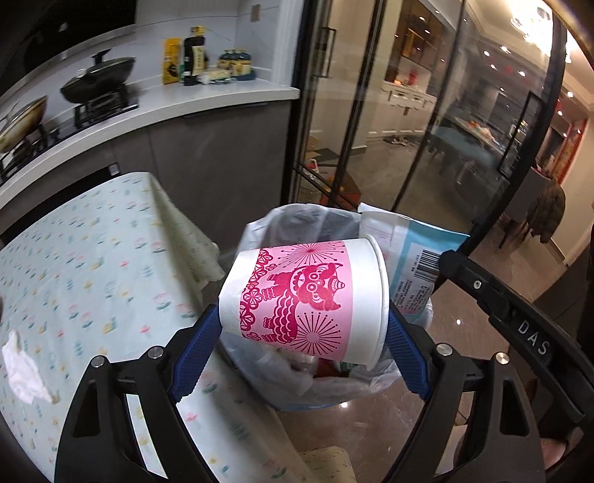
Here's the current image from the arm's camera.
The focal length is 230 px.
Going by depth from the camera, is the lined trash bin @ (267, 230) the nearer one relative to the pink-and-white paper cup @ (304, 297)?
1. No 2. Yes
1.
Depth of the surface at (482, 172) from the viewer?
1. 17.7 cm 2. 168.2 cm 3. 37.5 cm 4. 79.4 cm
3.
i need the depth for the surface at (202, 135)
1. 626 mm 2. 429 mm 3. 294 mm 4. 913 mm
1.
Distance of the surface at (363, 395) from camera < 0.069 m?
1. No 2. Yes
1.
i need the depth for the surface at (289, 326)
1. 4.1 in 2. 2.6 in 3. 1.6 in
1.
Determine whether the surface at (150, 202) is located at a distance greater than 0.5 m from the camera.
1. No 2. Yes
1.
